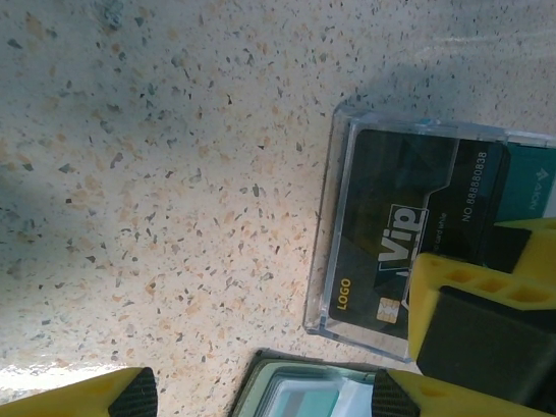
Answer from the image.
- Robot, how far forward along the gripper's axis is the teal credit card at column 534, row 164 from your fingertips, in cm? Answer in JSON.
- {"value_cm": 9.7}
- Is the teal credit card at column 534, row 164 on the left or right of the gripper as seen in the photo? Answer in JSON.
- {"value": "right"}
